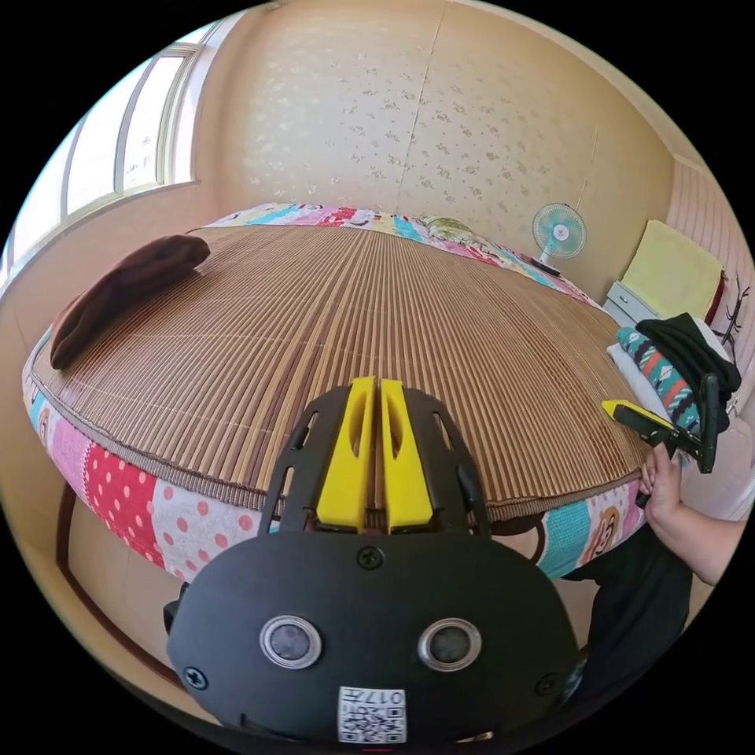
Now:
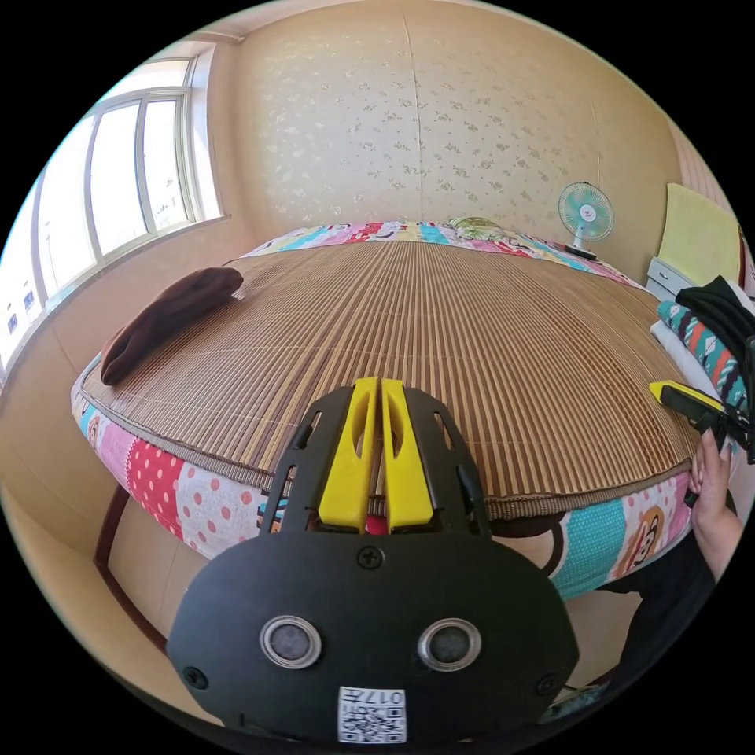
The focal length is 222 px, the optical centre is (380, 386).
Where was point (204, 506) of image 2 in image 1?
[192, 534]
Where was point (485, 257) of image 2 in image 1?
[458, 261]
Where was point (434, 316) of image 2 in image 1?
[420, 320]
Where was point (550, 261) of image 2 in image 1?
[517, 272]
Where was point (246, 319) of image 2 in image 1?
[213, 299]
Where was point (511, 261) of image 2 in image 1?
[482, 268]
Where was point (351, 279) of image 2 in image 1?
[329, 267]
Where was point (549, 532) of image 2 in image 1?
[534, 529]
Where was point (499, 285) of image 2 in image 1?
[474, 294]
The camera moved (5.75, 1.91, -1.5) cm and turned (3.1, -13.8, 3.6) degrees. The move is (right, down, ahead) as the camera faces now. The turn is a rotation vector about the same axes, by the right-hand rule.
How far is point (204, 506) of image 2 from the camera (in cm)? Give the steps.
Same point in image 1: (192, 534)
Lens distortion: too large to triangulate
Depth by eye: about 15.7 cm
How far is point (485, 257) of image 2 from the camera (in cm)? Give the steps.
Same point in image 1: (458, 261)
Lens distortion: too large to triangulate
Depth by eye: about 74.8 cm
